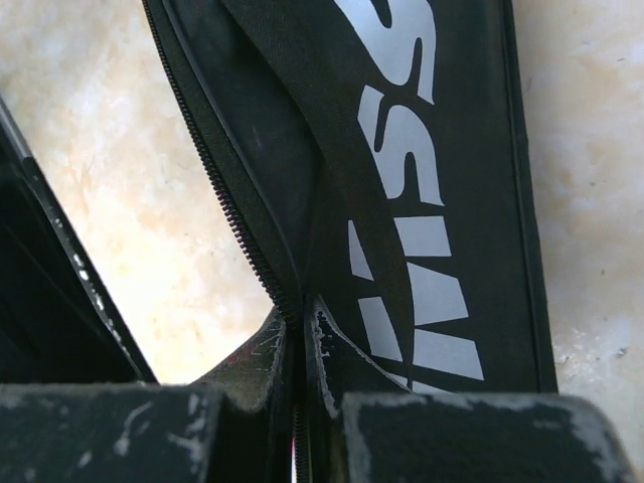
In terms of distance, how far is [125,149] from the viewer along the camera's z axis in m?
0.384

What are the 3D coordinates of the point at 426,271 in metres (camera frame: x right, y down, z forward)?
(0.059, 0.017, 0.249)

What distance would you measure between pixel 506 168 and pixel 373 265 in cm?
13.6

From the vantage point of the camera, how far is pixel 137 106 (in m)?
0.376

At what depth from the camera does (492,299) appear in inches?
9.74

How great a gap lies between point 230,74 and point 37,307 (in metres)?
0.096

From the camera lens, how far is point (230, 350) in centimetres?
34.3

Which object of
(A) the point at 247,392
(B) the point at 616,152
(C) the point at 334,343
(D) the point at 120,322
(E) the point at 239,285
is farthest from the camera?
(D) the point at 120,322

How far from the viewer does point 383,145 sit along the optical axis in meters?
0.248

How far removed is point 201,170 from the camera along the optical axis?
349 mm

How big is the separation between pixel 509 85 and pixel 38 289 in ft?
0.816

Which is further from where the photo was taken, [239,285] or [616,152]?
[239,285]

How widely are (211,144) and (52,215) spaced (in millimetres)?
392

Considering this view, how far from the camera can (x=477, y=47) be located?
0.812 feet

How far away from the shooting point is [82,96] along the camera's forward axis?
15.95 inches

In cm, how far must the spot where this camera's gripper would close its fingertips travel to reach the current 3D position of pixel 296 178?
4.3

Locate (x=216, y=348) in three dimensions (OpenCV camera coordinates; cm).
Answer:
(-8.5, 8.6, 34.8)

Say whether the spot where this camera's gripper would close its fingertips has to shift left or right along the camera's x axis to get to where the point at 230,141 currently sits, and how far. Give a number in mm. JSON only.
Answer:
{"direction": "left", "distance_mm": 19}

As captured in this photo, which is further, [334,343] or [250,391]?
[334,343]

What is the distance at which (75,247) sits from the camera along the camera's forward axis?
41.5 cm

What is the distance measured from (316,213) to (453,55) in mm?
162

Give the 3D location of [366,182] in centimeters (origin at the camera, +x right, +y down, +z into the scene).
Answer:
(1.6, -2.1, 15.3)

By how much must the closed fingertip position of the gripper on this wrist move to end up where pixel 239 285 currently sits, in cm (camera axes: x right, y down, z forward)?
(-5.7, 1.3, 18.8)

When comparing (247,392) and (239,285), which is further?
(239,285)

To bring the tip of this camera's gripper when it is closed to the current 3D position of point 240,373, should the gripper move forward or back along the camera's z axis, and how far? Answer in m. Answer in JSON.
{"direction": "back", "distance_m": 0.067}

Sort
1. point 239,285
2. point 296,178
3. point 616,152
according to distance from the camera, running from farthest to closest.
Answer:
point 239,285, point 616,152, point 296,178

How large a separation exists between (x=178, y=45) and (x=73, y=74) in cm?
36.7
